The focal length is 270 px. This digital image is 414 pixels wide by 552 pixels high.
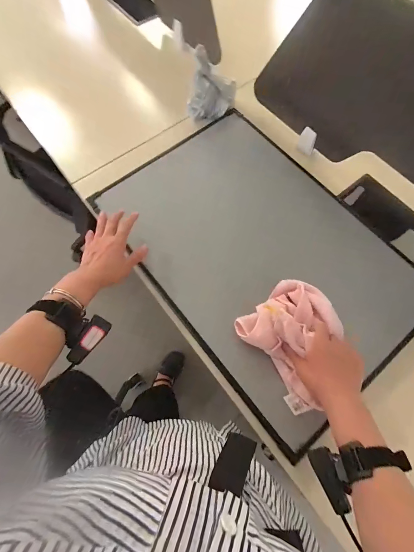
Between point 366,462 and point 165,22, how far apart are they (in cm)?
111.4

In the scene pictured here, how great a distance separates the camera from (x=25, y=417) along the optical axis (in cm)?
29.7

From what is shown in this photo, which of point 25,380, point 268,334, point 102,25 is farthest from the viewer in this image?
point 102,25

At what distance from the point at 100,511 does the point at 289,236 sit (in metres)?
0.614

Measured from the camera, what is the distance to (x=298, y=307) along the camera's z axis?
1.586 feet

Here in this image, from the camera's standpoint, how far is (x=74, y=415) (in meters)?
0.733

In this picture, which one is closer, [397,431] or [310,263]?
[397,431]

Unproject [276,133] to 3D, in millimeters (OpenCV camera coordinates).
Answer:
(165, -340, 646)

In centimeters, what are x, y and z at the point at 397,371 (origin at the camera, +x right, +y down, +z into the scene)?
(34.3, 17.2, 49.7)

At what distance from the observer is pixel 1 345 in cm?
32.7

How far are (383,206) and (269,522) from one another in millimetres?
801

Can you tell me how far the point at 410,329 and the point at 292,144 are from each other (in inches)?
18.33

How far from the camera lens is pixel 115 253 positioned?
1.523 feet

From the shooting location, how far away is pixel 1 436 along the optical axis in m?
0.279

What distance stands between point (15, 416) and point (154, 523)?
0.647ft

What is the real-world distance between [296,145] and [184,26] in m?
0.467

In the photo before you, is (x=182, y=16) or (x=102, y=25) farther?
(x=102, y=25)

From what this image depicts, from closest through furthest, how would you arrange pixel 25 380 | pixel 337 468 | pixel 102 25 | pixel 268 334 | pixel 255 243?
pixel 25 380 → pixel 337 468 → pixel 268 334 → pixel 255 243 → pixel 102 25

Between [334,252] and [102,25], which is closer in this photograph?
[334,252]

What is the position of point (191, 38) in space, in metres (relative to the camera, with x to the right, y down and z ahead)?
(-0.042, -0.650, 0.736)

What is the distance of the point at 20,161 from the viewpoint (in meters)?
1.014

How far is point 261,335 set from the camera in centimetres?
46.4

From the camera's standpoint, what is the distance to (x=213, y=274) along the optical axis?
68.2cm
